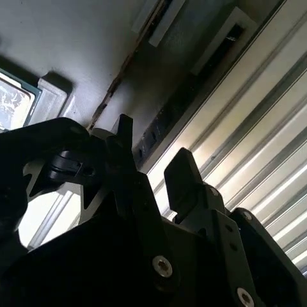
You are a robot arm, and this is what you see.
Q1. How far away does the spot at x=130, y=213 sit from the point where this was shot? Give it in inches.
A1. About 3.1 in.

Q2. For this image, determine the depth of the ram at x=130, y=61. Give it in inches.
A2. About 5.8 in.

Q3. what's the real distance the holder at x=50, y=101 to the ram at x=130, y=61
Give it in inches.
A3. About 2.1 in.

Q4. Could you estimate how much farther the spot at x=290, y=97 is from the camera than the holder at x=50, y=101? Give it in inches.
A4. About 0.9 in.

